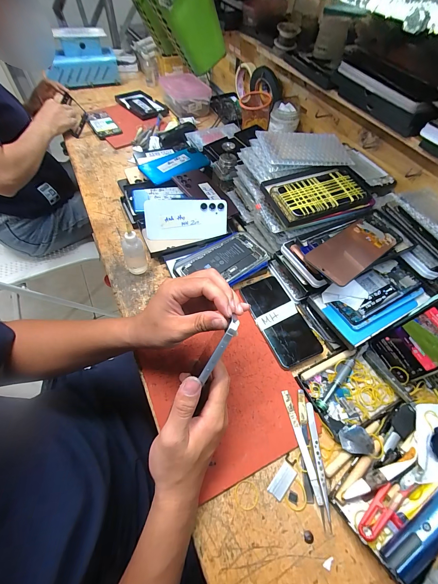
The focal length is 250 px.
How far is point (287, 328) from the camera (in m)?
0.429
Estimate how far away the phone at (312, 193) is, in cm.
44.9
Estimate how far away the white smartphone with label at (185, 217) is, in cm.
51.1
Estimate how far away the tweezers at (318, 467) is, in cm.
32.9
